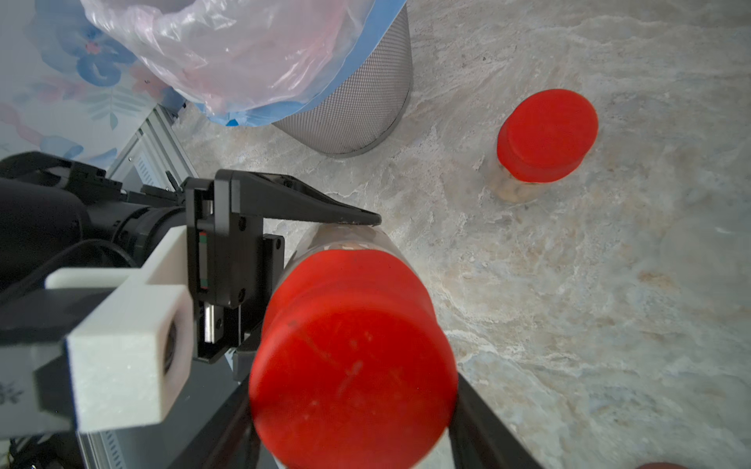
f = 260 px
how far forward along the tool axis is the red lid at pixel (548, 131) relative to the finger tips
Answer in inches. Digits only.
6.9
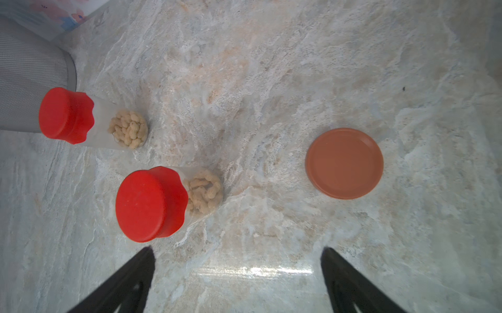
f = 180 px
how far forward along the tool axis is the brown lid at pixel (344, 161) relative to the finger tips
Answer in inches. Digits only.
5.0
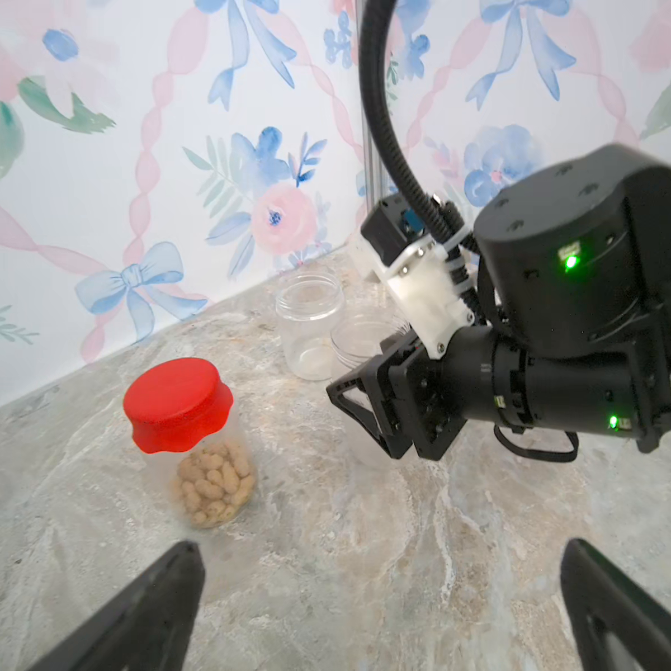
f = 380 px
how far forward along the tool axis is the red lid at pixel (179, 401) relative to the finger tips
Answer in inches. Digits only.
6.0
